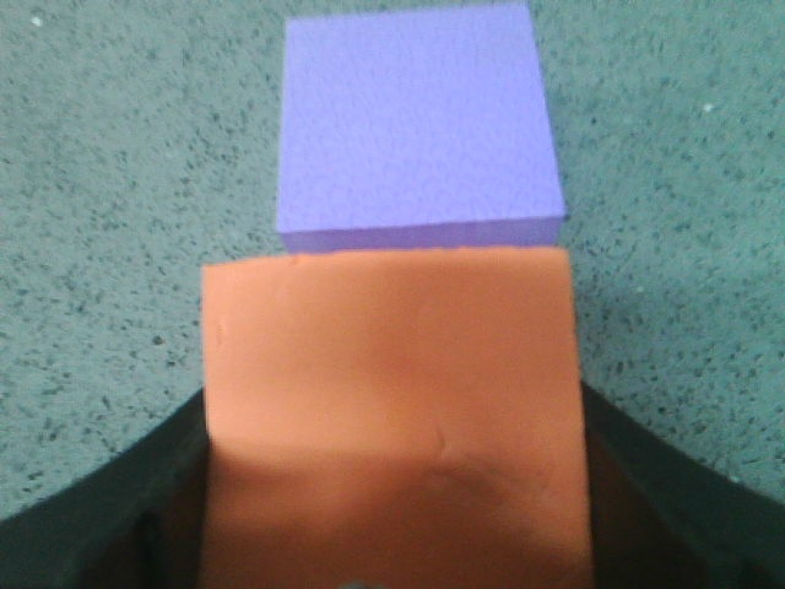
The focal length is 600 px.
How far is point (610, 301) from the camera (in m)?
0.177
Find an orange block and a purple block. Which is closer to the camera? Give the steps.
Orange block: pixel (394, 393), depth ~ 8.8 cm
Purple block: pixel (418, 141), depth ~ 13.3 cm
Comparison: 8.8 < 13.3
Closer to the camera: orange block
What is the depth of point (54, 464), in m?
0.168
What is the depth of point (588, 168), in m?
0.196
